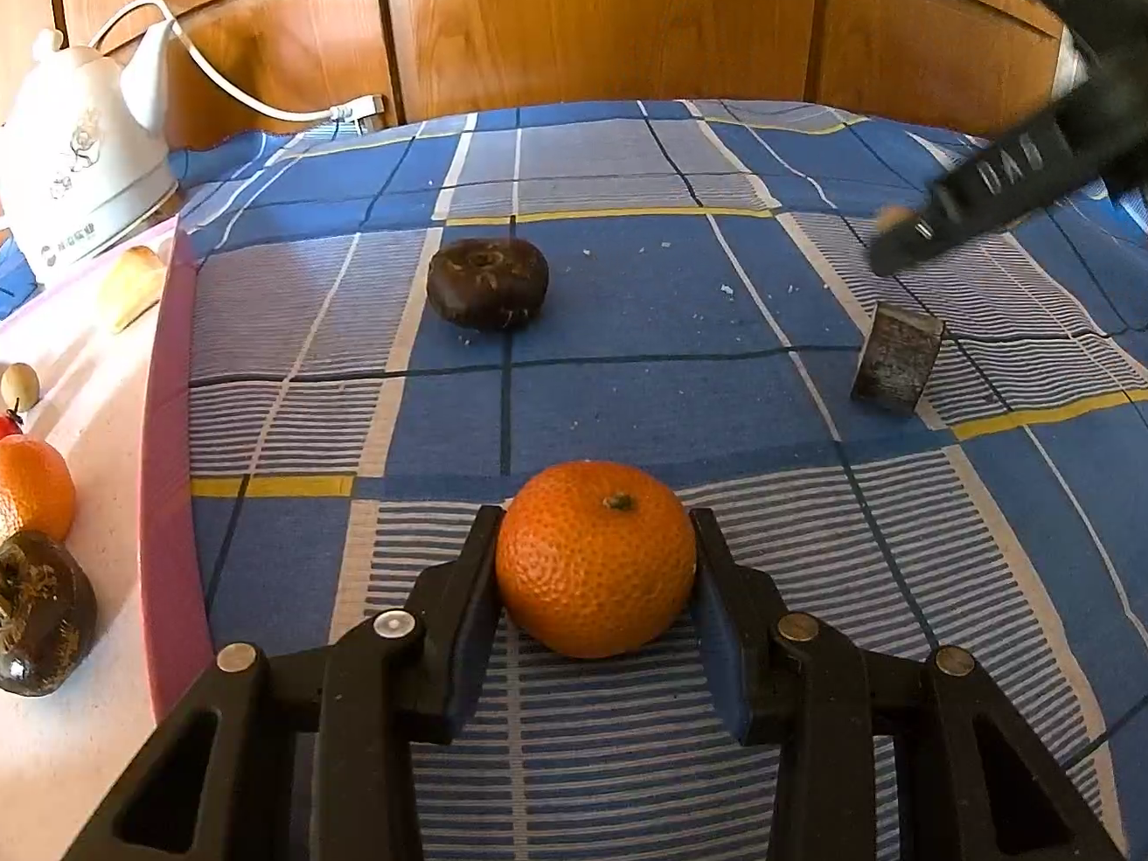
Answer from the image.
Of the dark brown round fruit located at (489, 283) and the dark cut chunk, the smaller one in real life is the dark cut chunk.
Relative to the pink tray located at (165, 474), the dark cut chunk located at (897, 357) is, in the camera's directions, 8.1 in right, 1.3 in up and 1.3 in forward.
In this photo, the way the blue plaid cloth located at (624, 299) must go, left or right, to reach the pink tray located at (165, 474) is left.
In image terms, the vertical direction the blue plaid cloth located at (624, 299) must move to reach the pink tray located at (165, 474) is down.
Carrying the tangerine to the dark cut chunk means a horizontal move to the right in the frame.
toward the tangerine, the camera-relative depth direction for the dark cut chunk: closer
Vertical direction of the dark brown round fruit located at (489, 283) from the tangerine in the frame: up
